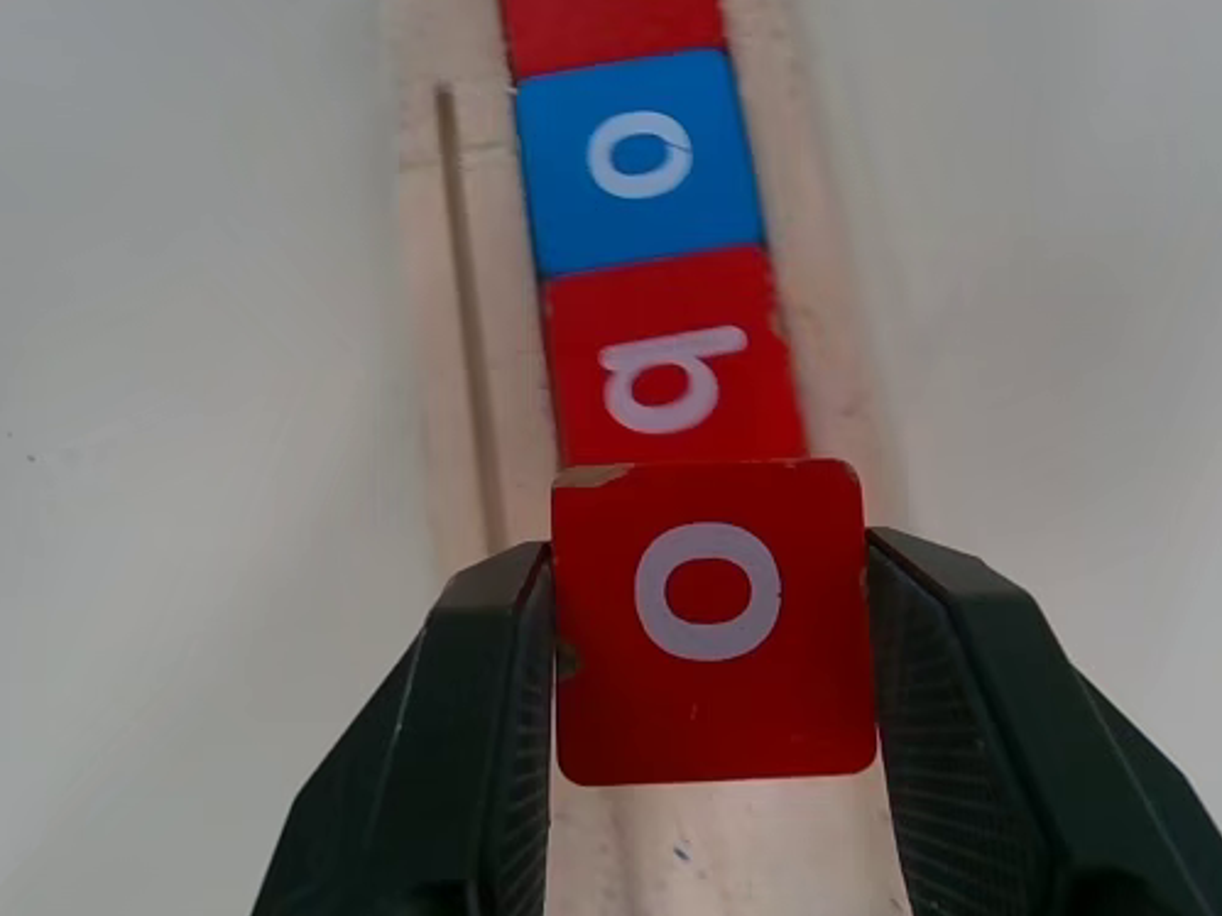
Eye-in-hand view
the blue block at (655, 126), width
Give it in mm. roughly 30 millimeters
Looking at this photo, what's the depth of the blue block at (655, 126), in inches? Roughly 5.2 inches.
